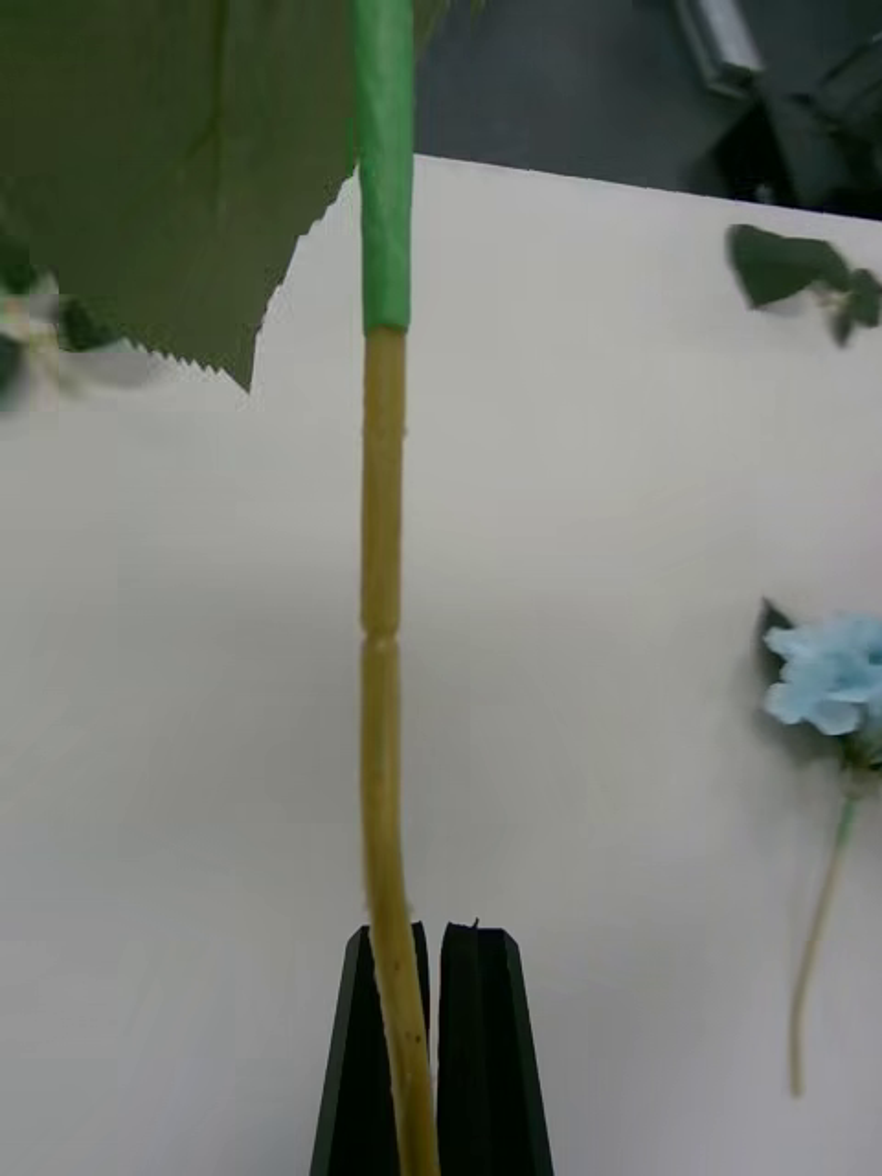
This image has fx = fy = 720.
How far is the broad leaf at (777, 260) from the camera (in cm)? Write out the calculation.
Physical size: about 8.3 cm
Opposite edges: (735, 269), (832, 249)
Apparent size = sqrt((832 - 735)^2 + (269 - 249)^2) = 99 px
Distance = focal length * physical size / apparent size = 720 * 8.3 / 99 = 60.4 cm
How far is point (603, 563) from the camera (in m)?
0.43
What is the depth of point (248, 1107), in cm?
26.8
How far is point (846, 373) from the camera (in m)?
0.65
